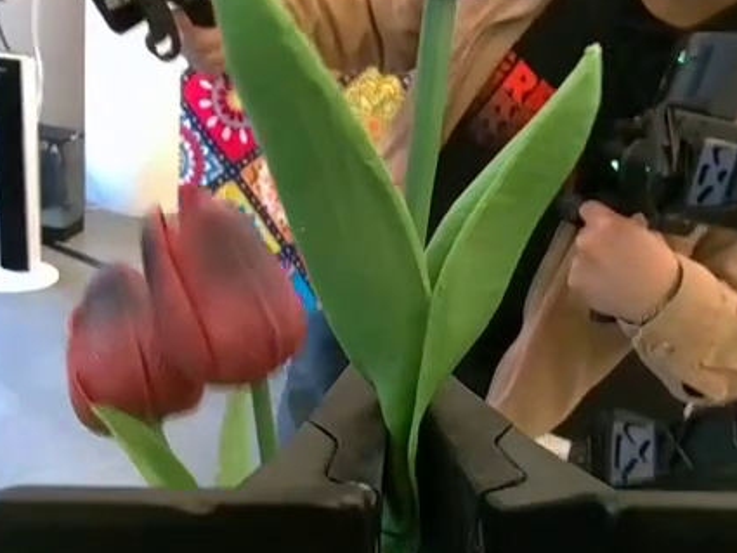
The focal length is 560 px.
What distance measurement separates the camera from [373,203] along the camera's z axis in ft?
0.27

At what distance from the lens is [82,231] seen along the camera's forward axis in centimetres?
304.2

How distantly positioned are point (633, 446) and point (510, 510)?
397 mm

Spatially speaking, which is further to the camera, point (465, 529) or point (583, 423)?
point (583, 423)

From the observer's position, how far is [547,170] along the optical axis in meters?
0.10

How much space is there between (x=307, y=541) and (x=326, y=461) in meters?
0.03

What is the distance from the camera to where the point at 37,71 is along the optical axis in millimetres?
2230

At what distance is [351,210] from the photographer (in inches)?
3.21

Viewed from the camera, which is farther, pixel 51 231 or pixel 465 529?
pixel 51 231

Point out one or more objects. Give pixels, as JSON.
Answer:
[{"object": "maroon tulip", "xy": [427, 224]}, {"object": "tan jacket", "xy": [727, 311]}]

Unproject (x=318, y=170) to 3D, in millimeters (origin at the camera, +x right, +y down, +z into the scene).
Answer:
(-7, -15, 80)

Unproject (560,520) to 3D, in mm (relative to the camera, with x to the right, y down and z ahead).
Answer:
(15, 19, 43)

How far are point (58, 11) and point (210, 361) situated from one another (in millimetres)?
3793

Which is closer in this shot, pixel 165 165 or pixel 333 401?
pixel 333 401

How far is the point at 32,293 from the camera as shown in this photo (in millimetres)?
2364

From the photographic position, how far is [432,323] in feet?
0.28

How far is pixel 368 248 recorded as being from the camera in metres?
0.08

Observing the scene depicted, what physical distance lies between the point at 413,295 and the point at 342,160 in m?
0.02
